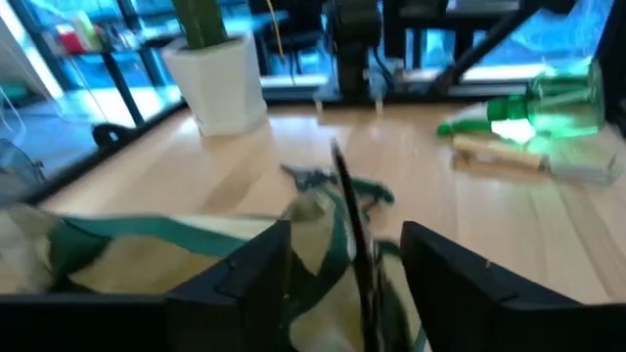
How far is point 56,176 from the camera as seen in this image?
0.460 meters

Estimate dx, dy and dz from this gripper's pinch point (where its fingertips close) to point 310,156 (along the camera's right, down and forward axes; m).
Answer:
(-0.018, -0.050, 0.328)

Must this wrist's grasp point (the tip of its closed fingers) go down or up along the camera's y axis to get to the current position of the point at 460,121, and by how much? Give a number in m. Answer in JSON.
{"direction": "up", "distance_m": 0.096}

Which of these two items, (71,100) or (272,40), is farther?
(71,100)

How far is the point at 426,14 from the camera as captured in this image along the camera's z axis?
0.873 metres

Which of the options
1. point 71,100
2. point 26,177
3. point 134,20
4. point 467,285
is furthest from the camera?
point 71,100

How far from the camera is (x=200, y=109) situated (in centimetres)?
50.8

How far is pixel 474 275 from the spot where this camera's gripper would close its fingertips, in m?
0.049

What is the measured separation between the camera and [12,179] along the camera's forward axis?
1.846 m

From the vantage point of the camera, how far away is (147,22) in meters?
3.478

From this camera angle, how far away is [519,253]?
0.259 metres

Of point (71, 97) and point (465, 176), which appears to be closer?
point (465, 176)

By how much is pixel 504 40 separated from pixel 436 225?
314 mm

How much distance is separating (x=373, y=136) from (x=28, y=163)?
2.510 m

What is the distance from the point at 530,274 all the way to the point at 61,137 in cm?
388.1

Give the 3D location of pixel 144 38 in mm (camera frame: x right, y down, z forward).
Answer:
(-1132, -926, 2067)

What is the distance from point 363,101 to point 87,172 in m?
0.454

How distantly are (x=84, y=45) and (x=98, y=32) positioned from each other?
4.89 inches

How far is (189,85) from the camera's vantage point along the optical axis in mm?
483

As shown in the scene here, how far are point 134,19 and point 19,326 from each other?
14.256ft

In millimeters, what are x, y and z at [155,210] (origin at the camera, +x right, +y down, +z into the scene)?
(-195, 38, 382)

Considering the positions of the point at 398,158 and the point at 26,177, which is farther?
the point at 26,177

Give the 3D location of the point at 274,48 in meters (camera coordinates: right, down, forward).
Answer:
(-0.306, -0.961, 2.321)

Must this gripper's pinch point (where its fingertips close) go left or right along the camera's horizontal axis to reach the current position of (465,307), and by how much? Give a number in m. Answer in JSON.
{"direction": "right", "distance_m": 0.022}

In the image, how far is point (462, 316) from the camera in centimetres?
6.9

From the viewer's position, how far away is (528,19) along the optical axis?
414 millimetres

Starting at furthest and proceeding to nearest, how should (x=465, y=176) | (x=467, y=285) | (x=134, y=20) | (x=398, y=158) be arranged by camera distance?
(x=134, y=20), (x=398, y=158), (x=465, y=176), (x=467, y=285)
